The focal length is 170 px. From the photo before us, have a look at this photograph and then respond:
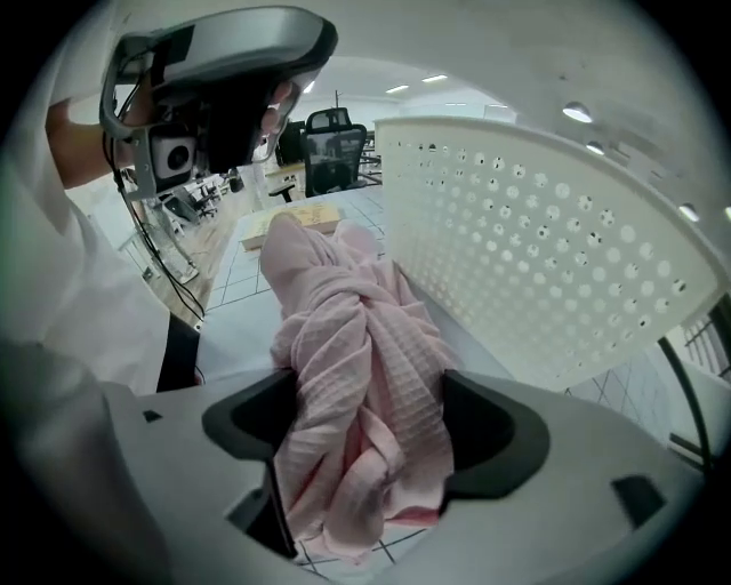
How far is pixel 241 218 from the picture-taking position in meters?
0.505

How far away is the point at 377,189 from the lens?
616 mm

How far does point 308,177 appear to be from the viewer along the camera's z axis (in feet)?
3.801

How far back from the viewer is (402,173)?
0.569 feet

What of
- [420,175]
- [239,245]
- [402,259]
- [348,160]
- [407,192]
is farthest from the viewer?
[348,160]

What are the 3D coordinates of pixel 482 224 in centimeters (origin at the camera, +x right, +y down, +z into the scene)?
(9.9, -5.4, 12.5)

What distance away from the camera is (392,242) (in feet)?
0.830

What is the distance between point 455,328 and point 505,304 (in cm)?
7.2

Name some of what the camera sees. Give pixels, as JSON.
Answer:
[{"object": "pink garment", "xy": [354, 342]}]

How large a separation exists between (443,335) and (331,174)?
1342mm

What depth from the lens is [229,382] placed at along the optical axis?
15.2 cm

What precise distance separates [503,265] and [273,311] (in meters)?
0.276

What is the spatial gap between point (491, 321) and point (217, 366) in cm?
32.4

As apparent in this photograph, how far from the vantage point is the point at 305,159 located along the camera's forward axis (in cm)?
107.9

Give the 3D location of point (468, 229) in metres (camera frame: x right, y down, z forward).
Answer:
(0.094, -0.053, 0.138)

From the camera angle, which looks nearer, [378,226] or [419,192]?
[419,192]

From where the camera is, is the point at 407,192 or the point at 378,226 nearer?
the point at 407,192

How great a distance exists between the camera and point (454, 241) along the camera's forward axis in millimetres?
159
